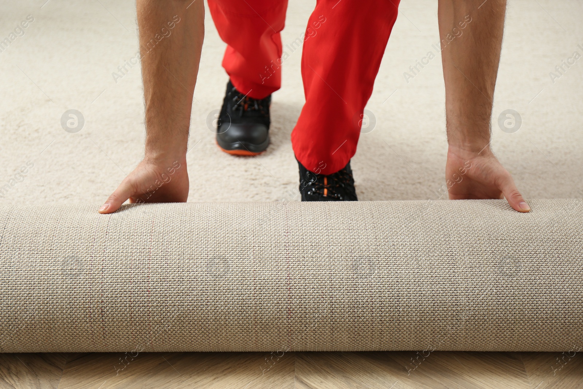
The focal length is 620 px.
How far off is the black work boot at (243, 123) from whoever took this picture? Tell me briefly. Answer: Close to 46.2 inches.
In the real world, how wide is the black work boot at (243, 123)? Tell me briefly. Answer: Somewhere near 3.9 inches.
